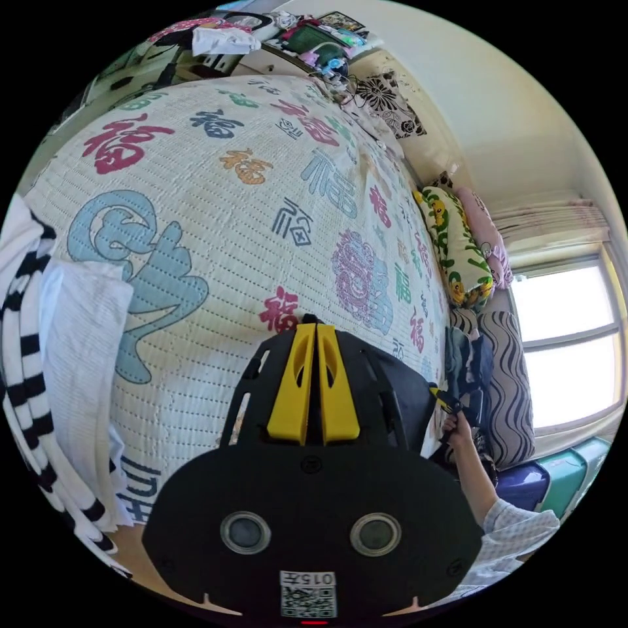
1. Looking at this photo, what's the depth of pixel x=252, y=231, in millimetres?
about 185 millimetres
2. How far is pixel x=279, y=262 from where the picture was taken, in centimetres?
about 20.4 centimetres
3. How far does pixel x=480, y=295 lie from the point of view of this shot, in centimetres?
about 101.2 centimetres
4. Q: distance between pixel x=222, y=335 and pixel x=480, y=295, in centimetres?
about 155.4 centimetres
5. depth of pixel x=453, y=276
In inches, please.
about 39.2 inches
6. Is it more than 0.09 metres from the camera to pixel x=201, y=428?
yes
